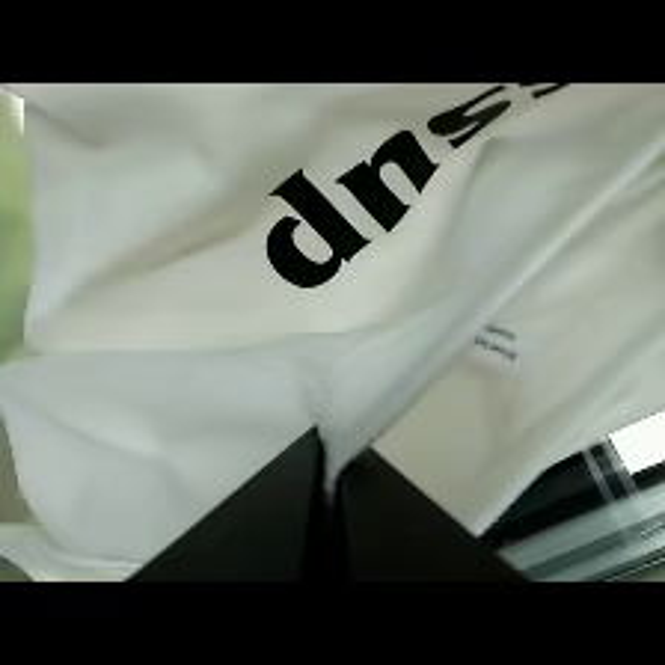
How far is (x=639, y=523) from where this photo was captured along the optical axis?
319 millimetres

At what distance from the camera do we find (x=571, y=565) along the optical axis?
33.1cm

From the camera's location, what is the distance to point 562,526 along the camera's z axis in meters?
0.325

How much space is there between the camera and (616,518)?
0.322 metres

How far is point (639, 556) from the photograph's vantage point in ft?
1.068

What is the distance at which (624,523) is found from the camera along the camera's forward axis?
1.055 feet
